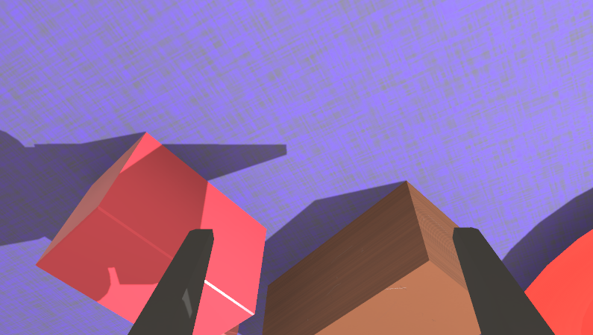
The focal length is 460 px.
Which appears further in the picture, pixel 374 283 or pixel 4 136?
pixel 4 136

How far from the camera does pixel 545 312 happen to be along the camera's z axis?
0.782ft

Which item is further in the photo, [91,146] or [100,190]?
[91,146]

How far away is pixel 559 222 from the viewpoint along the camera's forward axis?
0.723 feet

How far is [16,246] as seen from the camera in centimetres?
24.3

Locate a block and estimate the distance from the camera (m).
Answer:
(376, 286), 0.181 m

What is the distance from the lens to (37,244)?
242 mm

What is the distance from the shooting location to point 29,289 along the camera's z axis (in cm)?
26.1

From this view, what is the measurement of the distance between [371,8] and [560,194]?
127mm

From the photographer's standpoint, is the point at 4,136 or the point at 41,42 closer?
the point at 41,42

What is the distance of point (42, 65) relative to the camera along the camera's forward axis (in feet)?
0.61

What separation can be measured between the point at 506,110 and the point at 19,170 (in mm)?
221

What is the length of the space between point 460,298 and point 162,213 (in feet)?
0.40

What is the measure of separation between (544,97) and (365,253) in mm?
98

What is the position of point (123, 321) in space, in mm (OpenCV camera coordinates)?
(-104, 92, 274)

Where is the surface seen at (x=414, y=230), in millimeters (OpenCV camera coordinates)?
(48, 26, 184)

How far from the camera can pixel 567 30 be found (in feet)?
0.56

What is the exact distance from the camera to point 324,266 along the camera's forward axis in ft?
0.72
